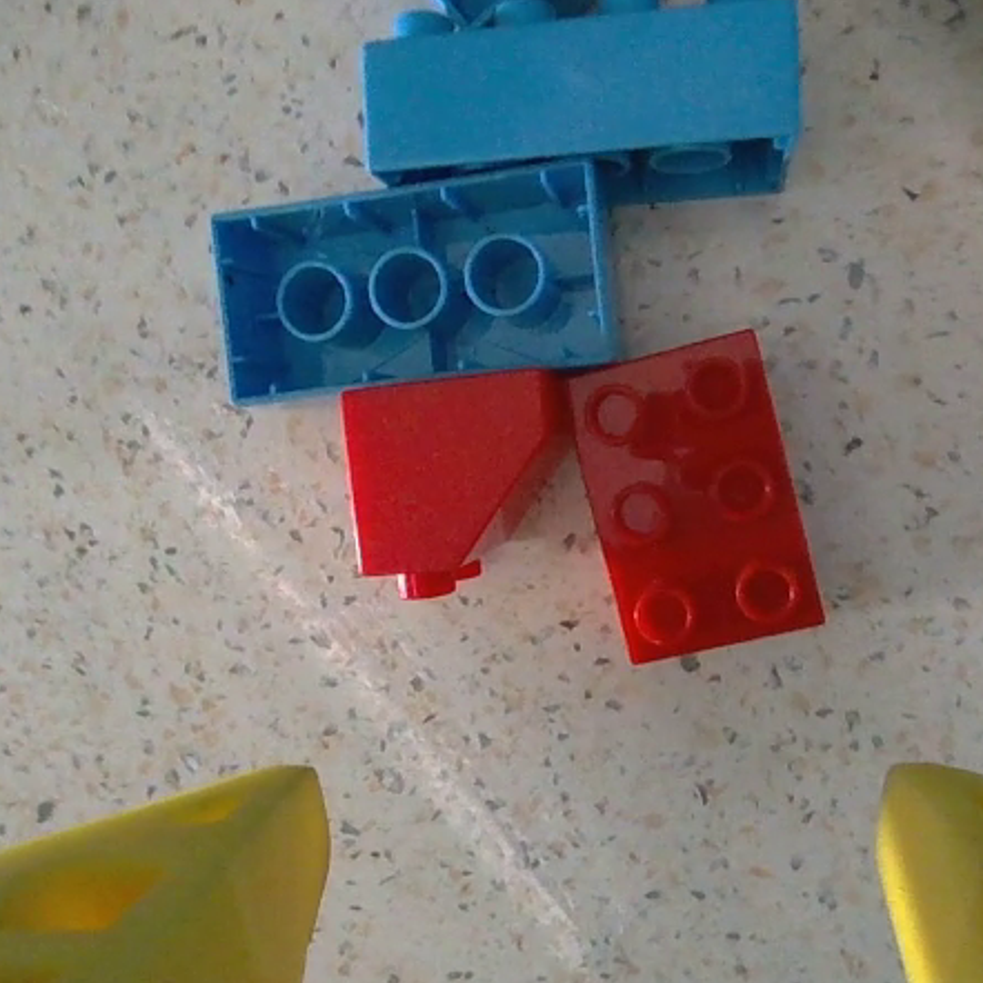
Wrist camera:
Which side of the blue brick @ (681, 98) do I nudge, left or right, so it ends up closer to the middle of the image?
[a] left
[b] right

b

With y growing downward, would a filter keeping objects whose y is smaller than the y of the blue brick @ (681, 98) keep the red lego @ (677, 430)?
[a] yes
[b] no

b

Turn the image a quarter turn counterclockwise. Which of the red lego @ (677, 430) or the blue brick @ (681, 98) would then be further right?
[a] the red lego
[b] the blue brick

a

